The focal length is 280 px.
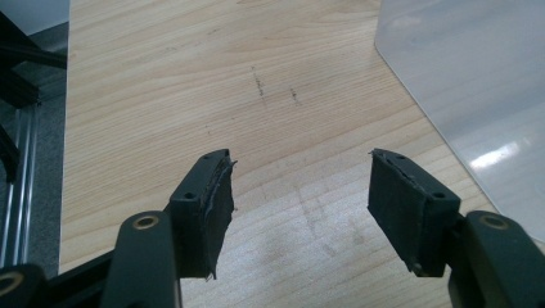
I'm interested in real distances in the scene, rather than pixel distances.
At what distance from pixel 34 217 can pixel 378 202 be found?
3.653ft

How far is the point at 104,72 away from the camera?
230 millimetres

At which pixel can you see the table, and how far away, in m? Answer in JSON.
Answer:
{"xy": [160, 84], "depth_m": 0.215}

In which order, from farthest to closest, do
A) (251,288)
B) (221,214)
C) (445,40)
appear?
(445,40) → (251,288) → (221,214)

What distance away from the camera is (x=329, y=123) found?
0.579 ft

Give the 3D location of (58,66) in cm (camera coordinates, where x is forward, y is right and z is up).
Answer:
(103.5, -80.0, 32.7)

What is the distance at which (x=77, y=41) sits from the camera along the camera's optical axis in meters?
0.26

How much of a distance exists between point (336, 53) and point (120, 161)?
0.556 ft

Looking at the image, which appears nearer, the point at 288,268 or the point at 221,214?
the point at 221,214

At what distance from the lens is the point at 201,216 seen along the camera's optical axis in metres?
0.07

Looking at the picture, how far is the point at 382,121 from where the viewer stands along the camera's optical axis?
0.17 metres

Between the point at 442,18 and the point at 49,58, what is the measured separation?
1.26 meters

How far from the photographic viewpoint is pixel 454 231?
69 mm

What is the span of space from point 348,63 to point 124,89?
17.3 cm

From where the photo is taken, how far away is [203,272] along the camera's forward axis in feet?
0.25

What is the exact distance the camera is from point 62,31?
47.08 inches

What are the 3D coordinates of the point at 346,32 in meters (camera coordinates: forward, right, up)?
(0.210, 0.057, 0.091)

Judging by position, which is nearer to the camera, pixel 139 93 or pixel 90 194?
pixel 90 194
